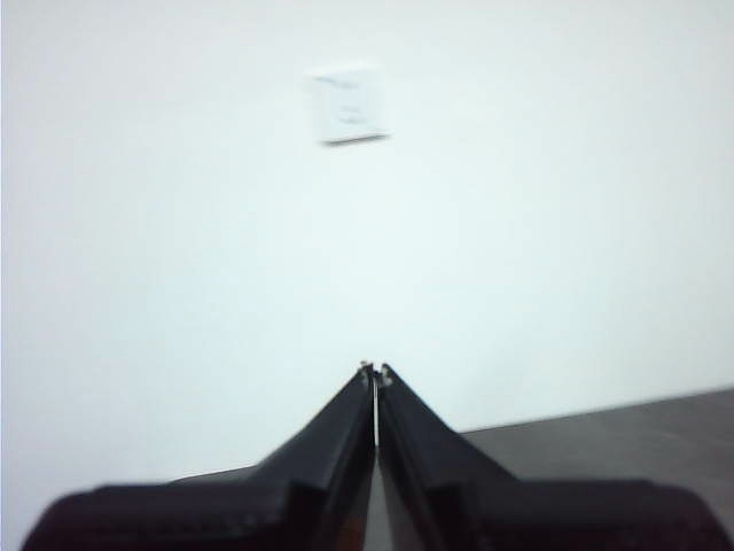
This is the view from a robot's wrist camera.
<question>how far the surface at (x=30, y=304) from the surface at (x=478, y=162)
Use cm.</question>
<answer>67.1 centimetres</answer>
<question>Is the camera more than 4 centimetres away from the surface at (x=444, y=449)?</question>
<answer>yes</answer>
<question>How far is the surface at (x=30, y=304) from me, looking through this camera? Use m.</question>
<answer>0.739 metres</answer>
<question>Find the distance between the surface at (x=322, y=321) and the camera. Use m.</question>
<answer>0.777 metres</answer>
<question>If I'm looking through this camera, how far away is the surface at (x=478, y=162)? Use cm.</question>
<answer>76.2 centimetres</answer>
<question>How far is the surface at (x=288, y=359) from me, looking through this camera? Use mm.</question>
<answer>778 millimetres</answer>
